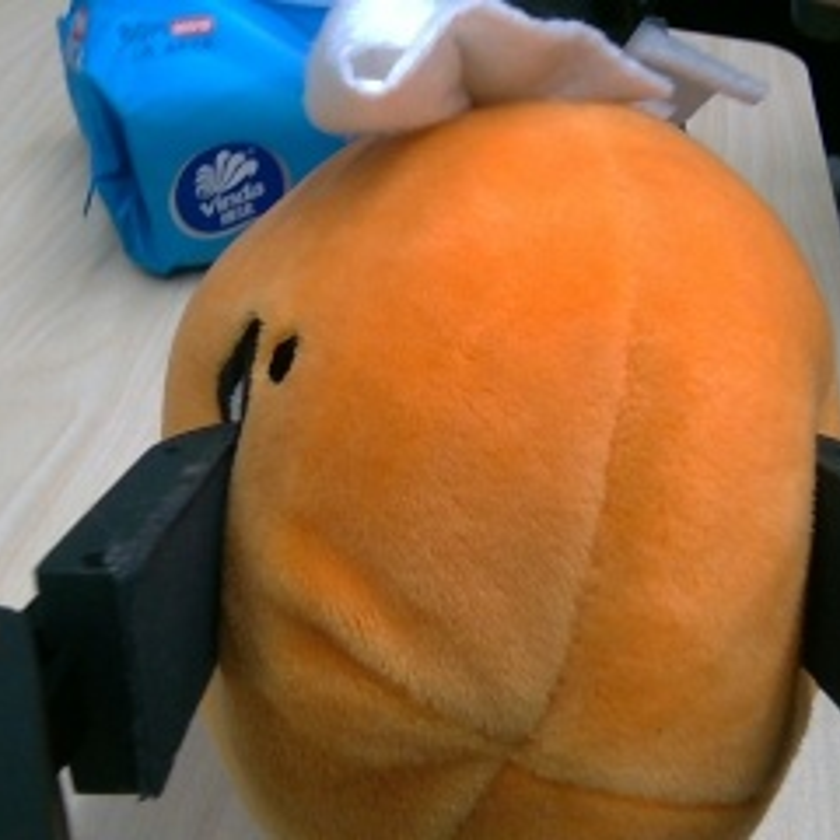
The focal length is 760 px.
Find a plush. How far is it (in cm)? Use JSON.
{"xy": [505, 341], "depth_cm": 6.9}
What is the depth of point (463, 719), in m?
0.067
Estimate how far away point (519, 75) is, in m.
0.087
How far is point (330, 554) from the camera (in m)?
0.072
